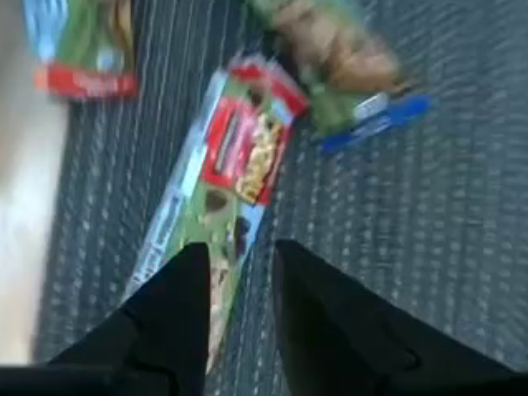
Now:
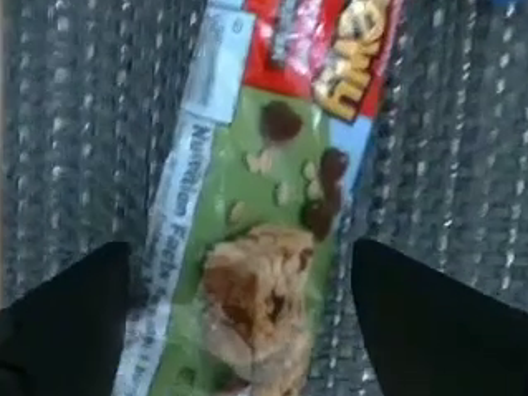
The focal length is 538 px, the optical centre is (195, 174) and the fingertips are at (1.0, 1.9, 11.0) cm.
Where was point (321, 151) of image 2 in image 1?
[236, 217]
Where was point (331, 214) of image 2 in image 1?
[239, 254]
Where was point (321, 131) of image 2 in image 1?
[237, 207]
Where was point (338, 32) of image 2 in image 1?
[249, 159]
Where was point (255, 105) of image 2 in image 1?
[204, 190]
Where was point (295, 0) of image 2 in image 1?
[228, 141]
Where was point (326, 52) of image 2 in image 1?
[243, 168]
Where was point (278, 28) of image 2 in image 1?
[219, 154]
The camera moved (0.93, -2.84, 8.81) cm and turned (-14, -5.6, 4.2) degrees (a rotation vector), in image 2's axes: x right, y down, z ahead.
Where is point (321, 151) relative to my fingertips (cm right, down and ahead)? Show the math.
Same point in image 1: (236, 217)
Lens distortion: small
Corrected for the turn = (236, 217) rotated by (14, 5.6, -4.2) degrees = (289, 79)
Disparity in y = 79 - 151 = -72 px
Pixels from centre = 79 - 174 = -95 px
Depth = (focal length * move down - pixels from centre * move ahead) / disparity = (538 * (-2.84) - (-95) * 8.81) / (-72) = (-1527.92 - (-836.95)) / (-72) = -690.97 / (-72) = 9.6 cm
Right of the camera = (x - centre x) * depth / focal length = (321 - 195) * 9.6 / 538 = 2.2 cm
Down from the camera = (y - centre y) * depth / focal length = (151 - 174) * 9.6 / 538 = -0.4 cm
From the fingertips = (right, down, depth) - fingertips = (2.2, -0.4, 9.6) - (1.0, 1.9, 11.0) = (1.2, -2.3, -1.4) cm
Between the fingers? no
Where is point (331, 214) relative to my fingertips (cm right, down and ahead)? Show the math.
Same point in image 1: (239, 254)
Lens distortion: small
Corrected for the turn = (239, 254) rotated by (14, 5.6, -4.2) degrees = (293, 117)
Disparity in y = 117 - 214 = -97 px
Pixels from centre = 117 - 174 = -57 px
Depth = (focal length * move down - pixels from centre * move ahead) / disparity = (538 * (-2.84) - (-57) * 8.81) / (-97) = (-1527.92 - (-502.17)) / (-97) = -1025.75 / (-97) = 10.6 cm
Right of the camera = (x - centre x) * depth / focal length = (331 - 195) * 10.6 / 538 = 2.7 cm
Down from the camera = (y - centre y) * depth / focal length = (214 - 174) * 10.6 / 538 = 0.8 cm
From the fingertips = (right, down, depth) - fingertips = (2.7, 0.8, 10.6) - (1.0, 1.9, 11.0) = (1.7, -1.1, -0.4) cm
Between the fingers? maybe
